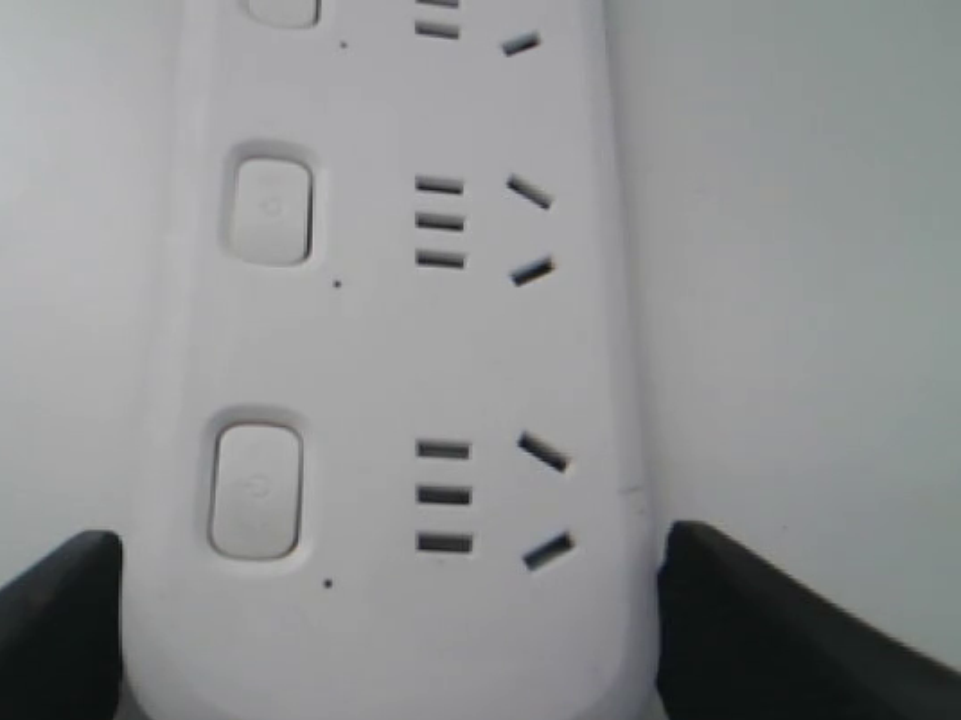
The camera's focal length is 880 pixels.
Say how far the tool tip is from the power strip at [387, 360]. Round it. 4 centimeters, roughly.
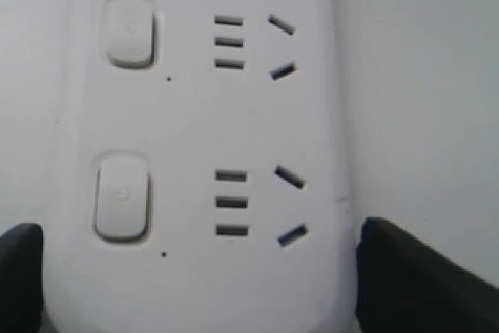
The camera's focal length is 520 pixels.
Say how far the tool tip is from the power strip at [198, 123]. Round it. 4 centimeters, roughly.
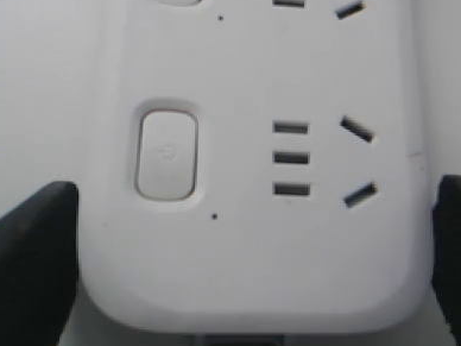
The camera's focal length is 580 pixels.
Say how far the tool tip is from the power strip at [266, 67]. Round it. 4 centimeters, roughly.
